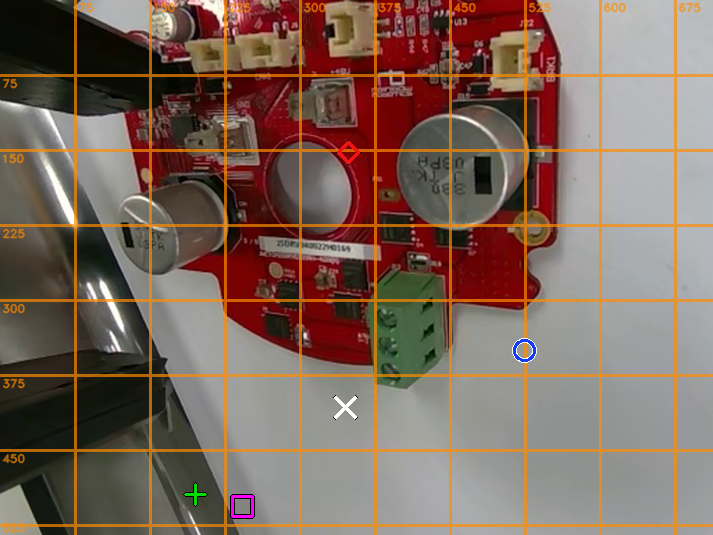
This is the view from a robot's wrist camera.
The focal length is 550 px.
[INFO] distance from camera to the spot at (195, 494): 5.5 inches
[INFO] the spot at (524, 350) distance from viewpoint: 3.9 inches
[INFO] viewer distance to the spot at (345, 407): 4.7 inches
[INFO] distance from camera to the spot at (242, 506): 5.5 inches
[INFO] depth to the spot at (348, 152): 3.8 inches
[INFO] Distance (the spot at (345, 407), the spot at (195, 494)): 2.0 inches
